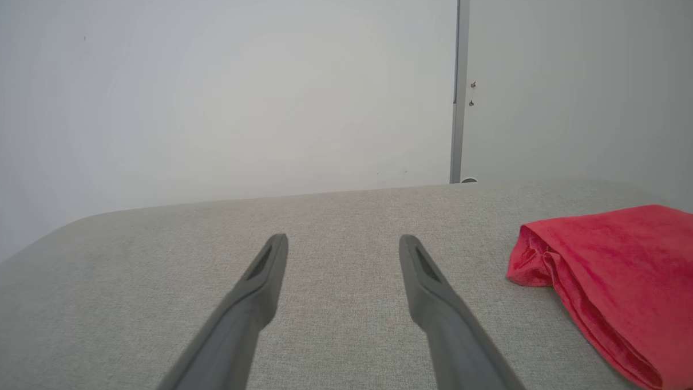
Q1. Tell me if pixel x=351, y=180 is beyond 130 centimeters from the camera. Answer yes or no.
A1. no

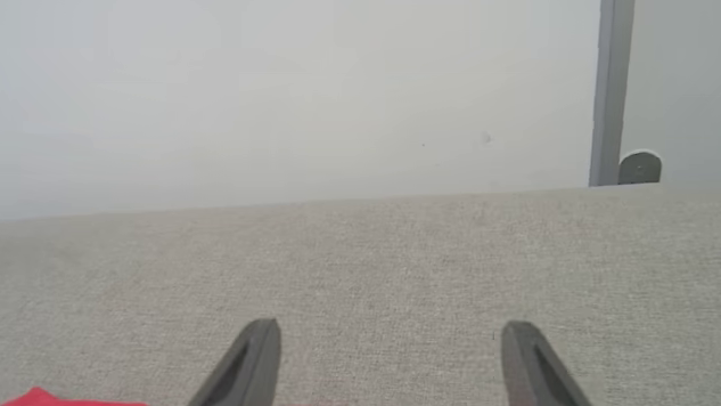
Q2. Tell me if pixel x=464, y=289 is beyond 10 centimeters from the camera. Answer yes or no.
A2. yes

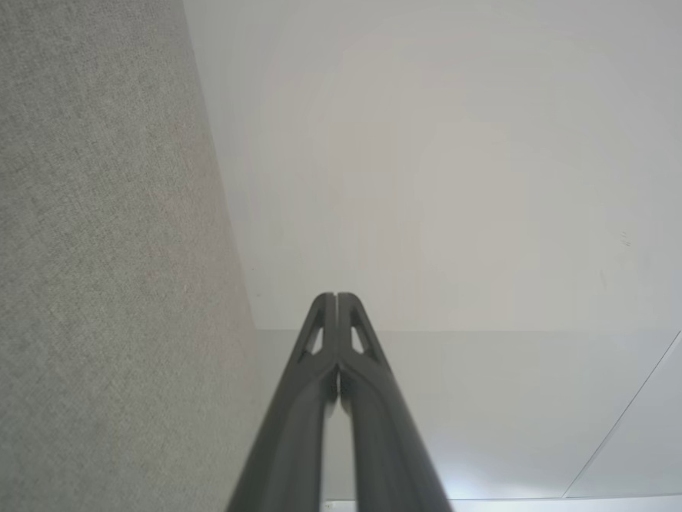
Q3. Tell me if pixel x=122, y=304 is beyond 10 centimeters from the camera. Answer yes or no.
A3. yes

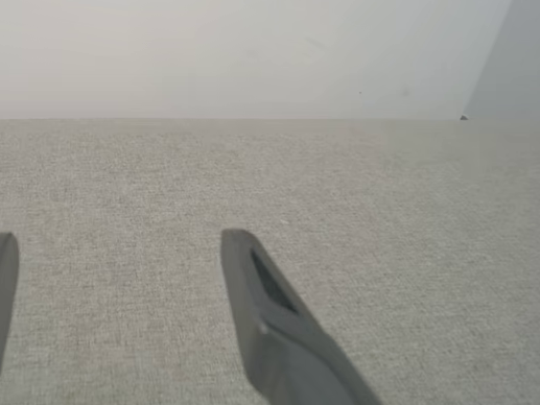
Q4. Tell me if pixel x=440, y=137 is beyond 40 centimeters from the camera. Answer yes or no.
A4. yes

